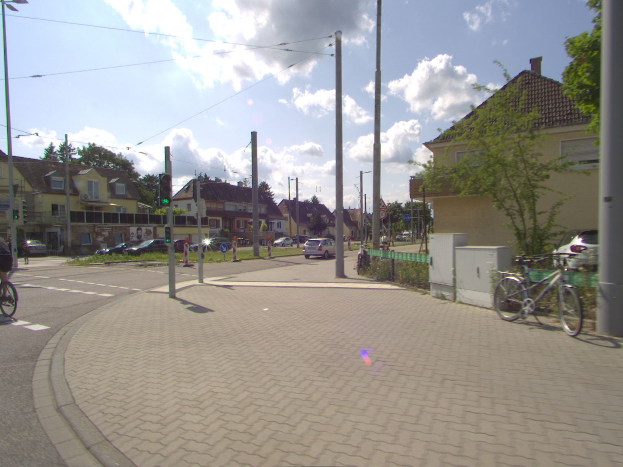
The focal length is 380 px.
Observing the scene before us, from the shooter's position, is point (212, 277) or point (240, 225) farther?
point (240, 225)

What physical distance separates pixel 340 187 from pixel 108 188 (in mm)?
41358

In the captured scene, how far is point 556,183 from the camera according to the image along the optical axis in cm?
1826

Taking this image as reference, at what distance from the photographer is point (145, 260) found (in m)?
25.4

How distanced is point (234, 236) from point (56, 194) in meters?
25.8

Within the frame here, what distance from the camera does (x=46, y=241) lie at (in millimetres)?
40035

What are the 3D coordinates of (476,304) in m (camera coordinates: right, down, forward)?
(3.22, 1.34, 7.38)

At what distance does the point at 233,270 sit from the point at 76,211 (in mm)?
27959

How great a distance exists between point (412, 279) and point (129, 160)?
213 feet

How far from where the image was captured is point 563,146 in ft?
59.9

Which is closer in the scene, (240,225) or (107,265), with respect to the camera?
(107,265)

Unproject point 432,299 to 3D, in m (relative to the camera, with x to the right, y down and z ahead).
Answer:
(2.66, 1.41, 8.39)

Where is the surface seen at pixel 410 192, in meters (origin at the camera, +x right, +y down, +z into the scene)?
(5.37, -2.16, 20.73)

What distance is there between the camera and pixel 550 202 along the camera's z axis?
18.4 metres

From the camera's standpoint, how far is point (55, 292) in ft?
36.8

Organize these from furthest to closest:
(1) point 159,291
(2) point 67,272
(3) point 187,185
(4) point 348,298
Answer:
1. (3) point 187,185
2. (2) point 67,272
3. (1) point 159,291
4. (4) point 348,298

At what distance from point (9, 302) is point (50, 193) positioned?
133 feet

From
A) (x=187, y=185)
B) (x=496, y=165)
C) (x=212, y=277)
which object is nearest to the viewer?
(x=496, y=165)

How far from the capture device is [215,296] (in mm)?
9933

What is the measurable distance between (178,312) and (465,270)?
5.92 meters

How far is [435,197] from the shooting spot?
805 inches

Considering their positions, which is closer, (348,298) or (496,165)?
(496,165)

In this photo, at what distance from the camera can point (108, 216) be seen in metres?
41.3
